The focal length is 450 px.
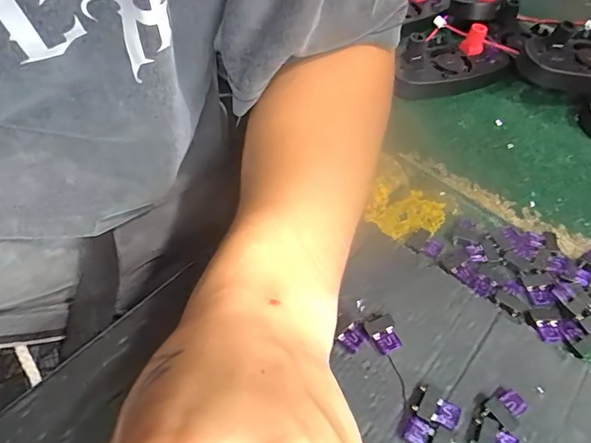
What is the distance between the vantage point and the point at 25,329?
1.000 ft

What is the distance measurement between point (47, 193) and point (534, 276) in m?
0.29

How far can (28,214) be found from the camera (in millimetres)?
277

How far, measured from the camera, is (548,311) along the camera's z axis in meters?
0.24

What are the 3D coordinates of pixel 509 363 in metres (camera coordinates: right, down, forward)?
(0.110, 0.072, 0.224)

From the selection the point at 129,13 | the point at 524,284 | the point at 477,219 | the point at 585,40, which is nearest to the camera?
the point at 129,13

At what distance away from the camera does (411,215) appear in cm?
28.9

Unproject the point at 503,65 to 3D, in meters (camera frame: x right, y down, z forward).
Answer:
(0.183, -0.137, 0.385)

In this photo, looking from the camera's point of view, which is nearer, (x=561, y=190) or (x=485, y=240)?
(x=485, y=240)

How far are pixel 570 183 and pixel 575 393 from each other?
0.525 feet

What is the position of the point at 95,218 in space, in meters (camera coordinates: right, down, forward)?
(-0.121, -0.002, 0.284)

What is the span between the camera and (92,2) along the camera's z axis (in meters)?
0.19

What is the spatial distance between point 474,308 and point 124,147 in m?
0.23

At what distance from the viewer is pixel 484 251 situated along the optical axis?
26.5 cm

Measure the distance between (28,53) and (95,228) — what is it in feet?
0.38

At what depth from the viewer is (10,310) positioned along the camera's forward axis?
0.30 metres

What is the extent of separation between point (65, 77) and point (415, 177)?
0.21 meters

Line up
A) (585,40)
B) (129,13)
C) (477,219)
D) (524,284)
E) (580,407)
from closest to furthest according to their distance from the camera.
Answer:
(129,13) < (580,407) < (524,284) < (477,219) < (585,40)

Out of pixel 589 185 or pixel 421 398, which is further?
pixel 589 185

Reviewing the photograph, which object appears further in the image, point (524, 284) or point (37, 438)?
point (524, 284)

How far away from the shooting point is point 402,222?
0.28 metres

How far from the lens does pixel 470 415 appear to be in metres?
0.21

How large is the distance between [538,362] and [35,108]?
0.29 m
